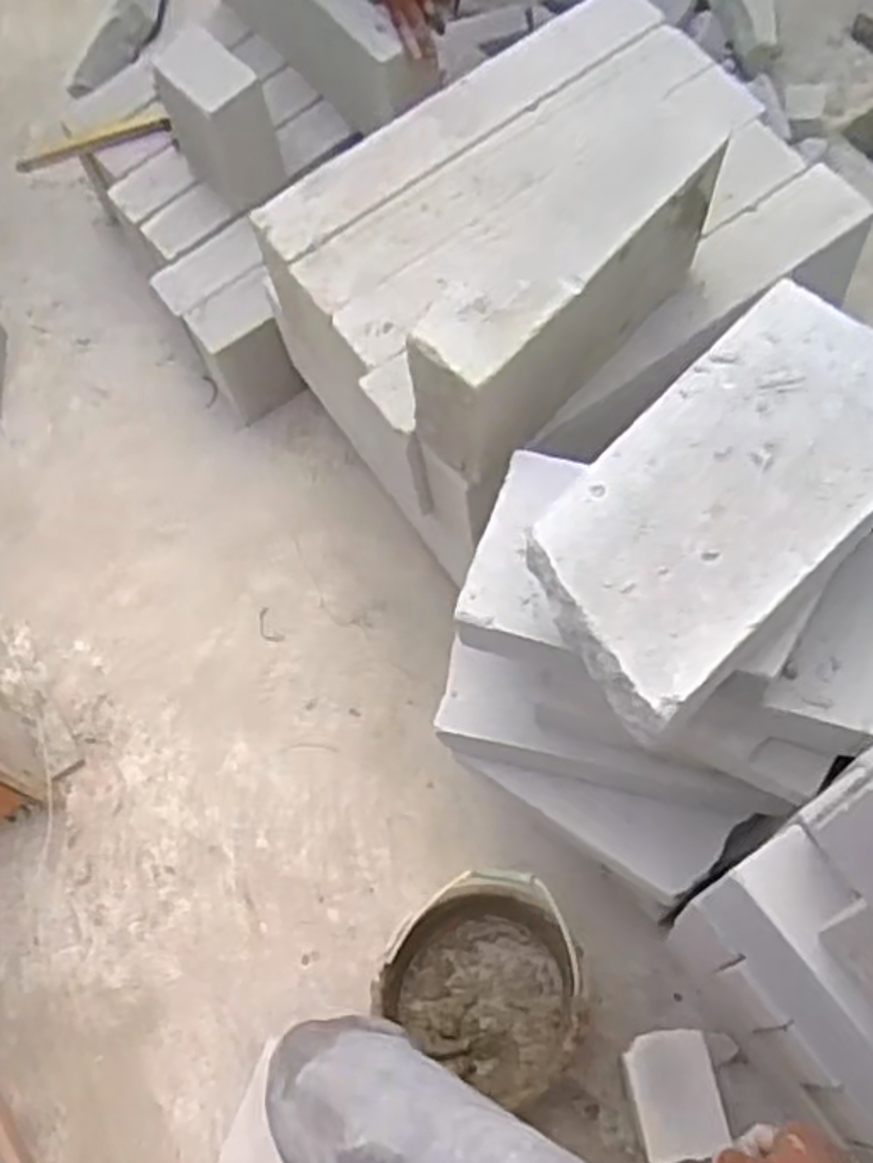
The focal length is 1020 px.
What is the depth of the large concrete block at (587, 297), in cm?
108.1
